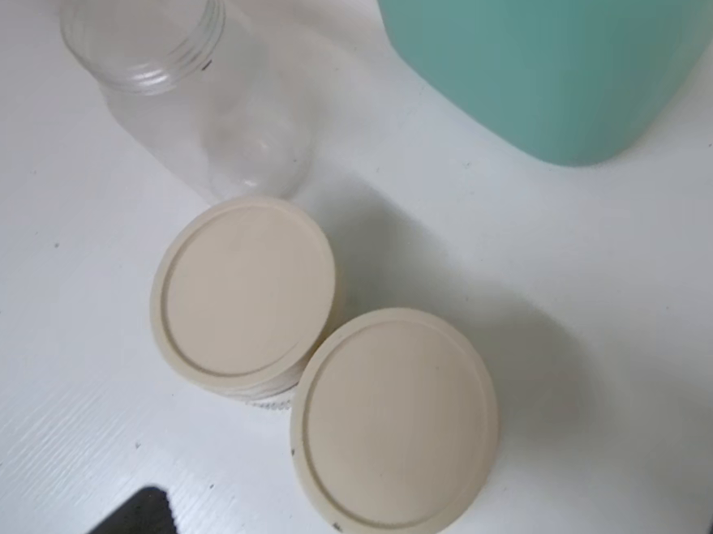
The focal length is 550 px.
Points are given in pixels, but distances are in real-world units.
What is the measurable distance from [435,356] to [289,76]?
22.3cm

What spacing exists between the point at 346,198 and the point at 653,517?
0.222m

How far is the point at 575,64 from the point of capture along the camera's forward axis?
0.220 m

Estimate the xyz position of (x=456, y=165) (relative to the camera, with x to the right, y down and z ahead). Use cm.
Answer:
(6.2, -5.8, 32.2)

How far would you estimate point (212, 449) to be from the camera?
0.303m

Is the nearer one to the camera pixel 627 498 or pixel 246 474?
pixel 627 498

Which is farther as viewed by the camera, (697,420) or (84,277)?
(84,277)

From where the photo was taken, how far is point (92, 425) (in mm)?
319

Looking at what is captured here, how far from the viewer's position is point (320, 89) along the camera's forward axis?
35.7 centimetres

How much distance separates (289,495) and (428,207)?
0.159 metres

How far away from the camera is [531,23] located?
0.687 feet

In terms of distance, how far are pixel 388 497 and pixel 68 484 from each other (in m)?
0.187

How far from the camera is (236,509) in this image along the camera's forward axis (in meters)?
0.291

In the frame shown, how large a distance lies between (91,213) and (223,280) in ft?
0.506

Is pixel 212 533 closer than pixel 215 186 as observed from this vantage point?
Yes

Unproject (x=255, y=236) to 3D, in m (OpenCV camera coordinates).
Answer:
(-0.043, -0.014, 0.254)

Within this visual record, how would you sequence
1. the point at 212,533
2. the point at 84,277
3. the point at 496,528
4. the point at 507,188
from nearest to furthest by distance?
1. the point at 496,528
2. the point at 212,533
3. the point at 507,188
4. the point at 84,277

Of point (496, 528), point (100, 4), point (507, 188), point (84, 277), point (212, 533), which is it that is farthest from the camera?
point (84, 277)

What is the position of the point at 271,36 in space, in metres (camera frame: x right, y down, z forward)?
(-0.057, -0.151, 0.378)

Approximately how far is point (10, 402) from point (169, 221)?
11.9 cm

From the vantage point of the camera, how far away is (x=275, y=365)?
234 millimetres

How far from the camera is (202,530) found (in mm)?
292

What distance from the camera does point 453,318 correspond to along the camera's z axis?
11.66 inches
